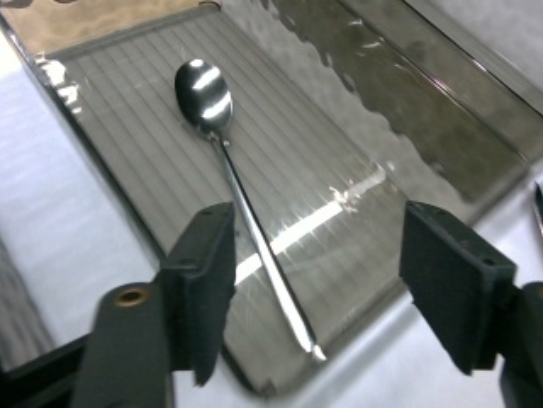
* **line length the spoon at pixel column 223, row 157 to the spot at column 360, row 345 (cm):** 13.4
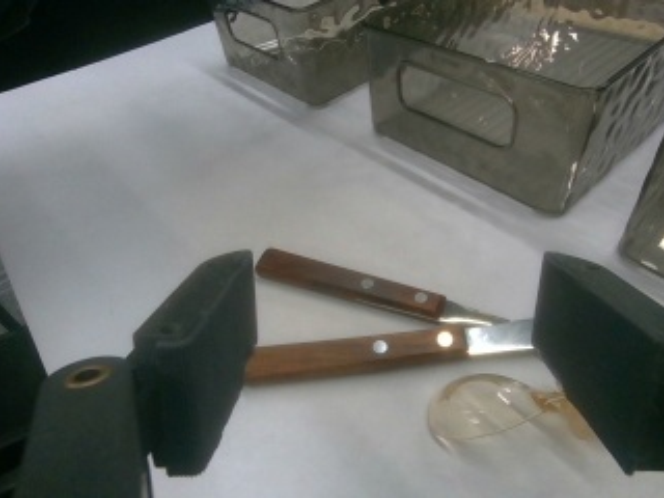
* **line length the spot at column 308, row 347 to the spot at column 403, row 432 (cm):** 5.2
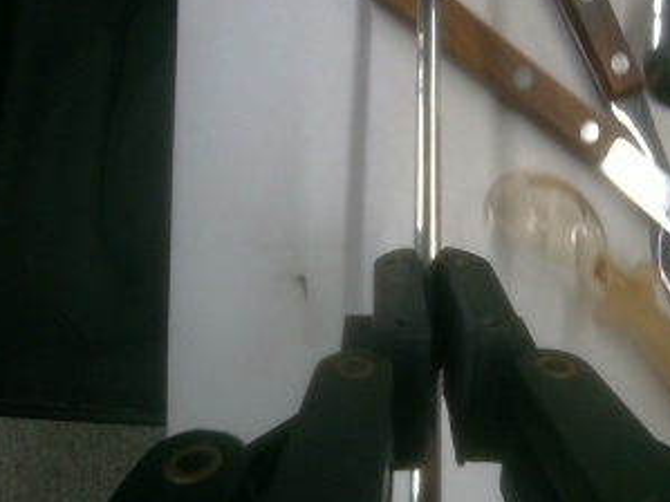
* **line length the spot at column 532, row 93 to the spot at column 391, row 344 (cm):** 11.7
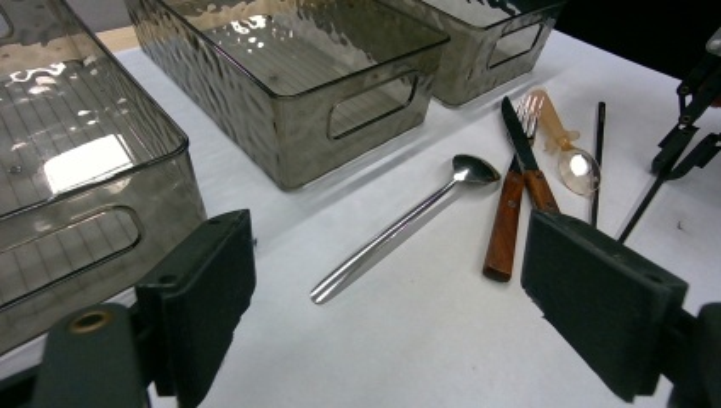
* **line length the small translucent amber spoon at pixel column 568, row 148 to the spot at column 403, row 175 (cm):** 14.7
